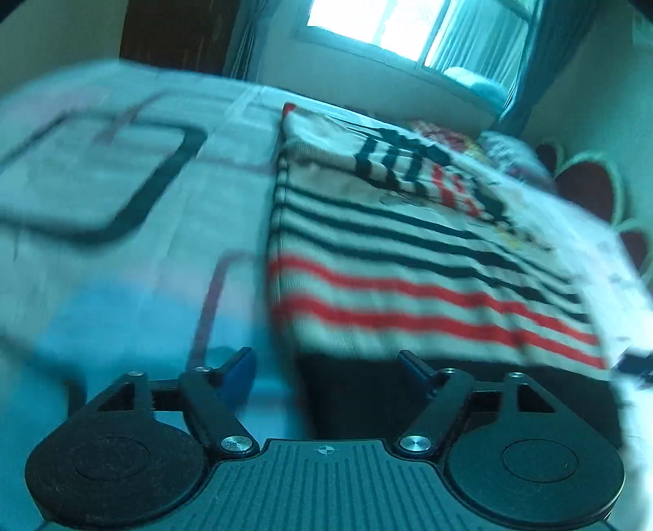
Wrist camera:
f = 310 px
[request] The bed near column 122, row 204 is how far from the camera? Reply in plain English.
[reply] 7.5 inches from the camera.
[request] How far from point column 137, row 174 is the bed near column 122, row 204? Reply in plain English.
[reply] The distance is about 1.9 inches.
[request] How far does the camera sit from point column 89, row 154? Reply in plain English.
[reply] It's 8.7 inches away.
